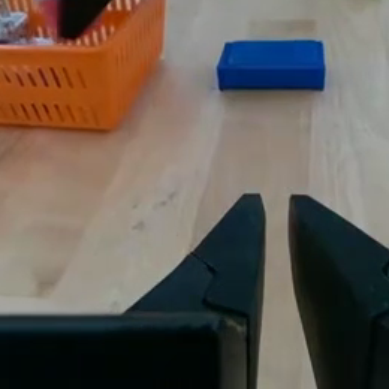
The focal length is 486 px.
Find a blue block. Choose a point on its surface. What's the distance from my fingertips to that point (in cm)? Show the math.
Where the fingertips would meet: pixel (273, 211), depth ≈ 11.0 cm
Blue block: pixel (271, 65), depth ≈ 27.7 cm
Forward = object depth - fingertip depth = 27.7 - 11.0 = 16.7 cm
Right of the fingertips ≈ 1.4 cm
Down from the fingertips ≈ -5.4 cm
Distance = sqrt(forward^2 + right^2 + down^2) = sqrt(16.7^2 + 1.4^2 + (-5.4)^2) = 17.6 cm
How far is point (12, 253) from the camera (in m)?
0.20
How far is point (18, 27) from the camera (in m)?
0.30
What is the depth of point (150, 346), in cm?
3.6
